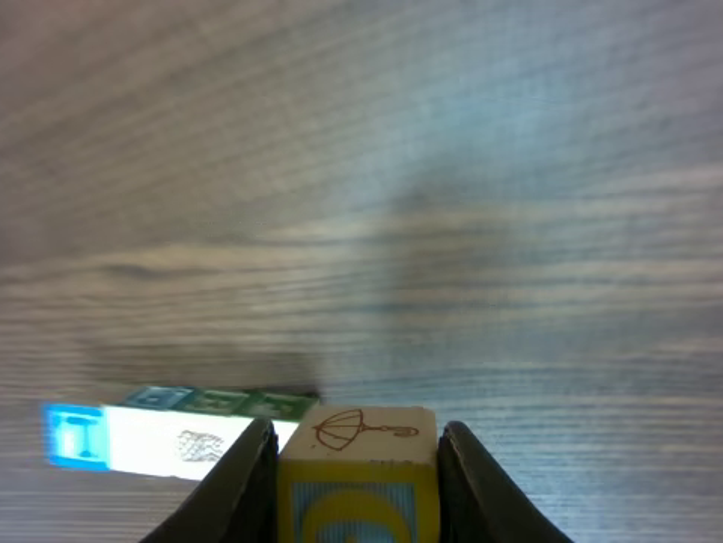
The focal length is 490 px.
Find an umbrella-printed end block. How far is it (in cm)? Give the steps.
Position in the image: (357, 459)
Endpoints: (279, 474), (436, 474)
Apparent size = 436 - 279 = 157 px
Actual size ≈ 2.7 cm
Depth = focal length * actual size / apparent size = 490 * 2.7 / 157 = 8.4 cm
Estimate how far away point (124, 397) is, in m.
0.249
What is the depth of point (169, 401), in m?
0.221
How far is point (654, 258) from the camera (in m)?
0.194
